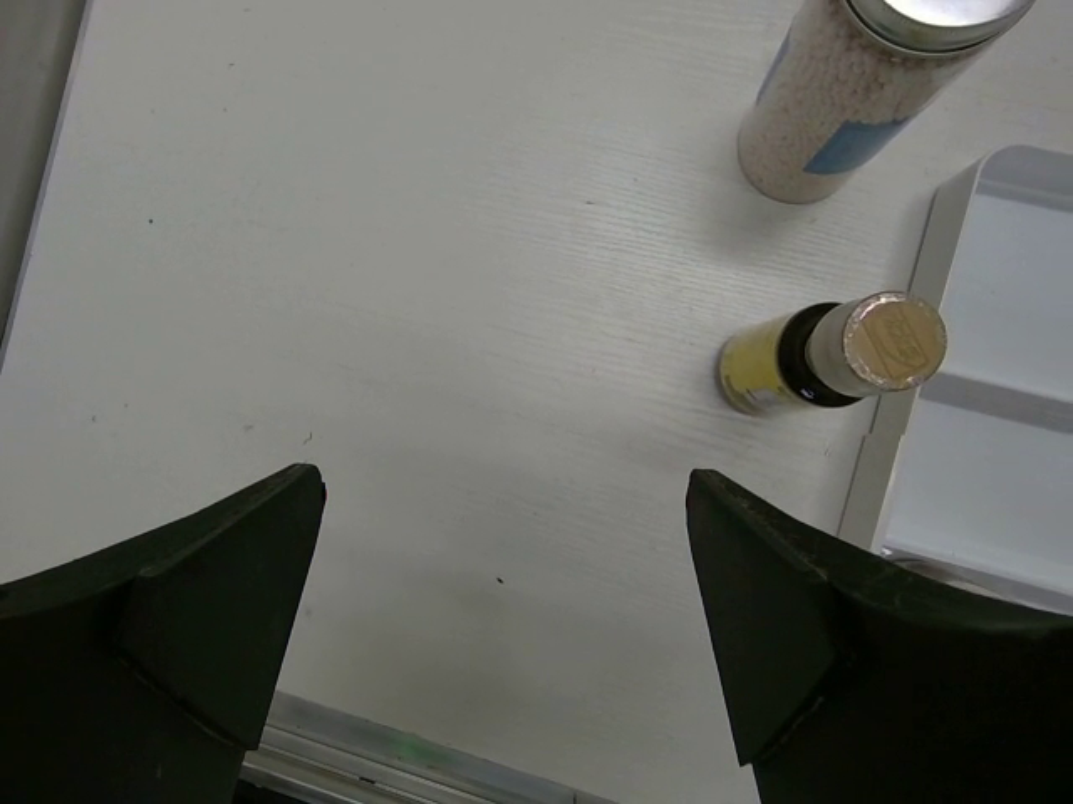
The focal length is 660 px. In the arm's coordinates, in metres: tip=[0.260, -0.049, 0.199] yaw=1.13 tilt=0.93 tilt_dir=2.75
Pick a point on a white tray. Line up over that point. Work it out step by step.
White tray: pixel (963, 478)
Going straight down, the gripper lands at: (541, 456)
Error right in the picture ≈ 0.203 m
Error up in the picture ≈ -0.008 m
Picture right, in the arm's axes = (cos(yaw), sin(yaw)) = (cos(1.13), sin(1.13)) = (0.427, 0.904)
Picture up, in the arm's axes = (-sin(yaw), cos(yaw)) = (-0.904, 0.427)
Move = error right * picture right + error up * picture up = 0.203 * (0.427, 0.904) + (-0.008) * (-0.904, 0.427) = (0.094, 0.180) m
Target = tip + move = (0.260, -0.049) + (0.094, 0.180) = (0.354, 0.131) m
Length of the move = sqrt(0.094^2 + 0.180^2) = 0.203 m
Lined up to begin with (within 0.02 m)? 0.203 >= 0.02, so no
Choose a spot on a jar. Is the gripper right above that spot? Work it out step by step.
Jar: pixel (829, 355)
Going straight down, the gripper lands at: (541, 456)
Error right in the picture ≈ 0.091 m
Error up in the picture ≈ 0.035 m
Picture right, in the arm's axes = (cos(yaw), sin(yaw)) = (cos(1.13), sin(1.13)) = (0.427, 0.904)
Picture up, in the arm's axes = (-sin(yaw), cos(yaw)) = (-0.904, 0.427)
Move = error right * picture right + error up * picture up = 0.091 * (0.427, 0.904) + 0.035 * (-0.904, 0.427) = (0.007, 0.097) m
Target = tip + move = (0.260, -0.049) + (0.007, 0.097) = (0.267, 0.048) m
Length of the move = sqrt(0.007^2 + 0.097^2) = 0.097 m
Lined up (within 0.02 m)? 0.097 >= 0.02, so no
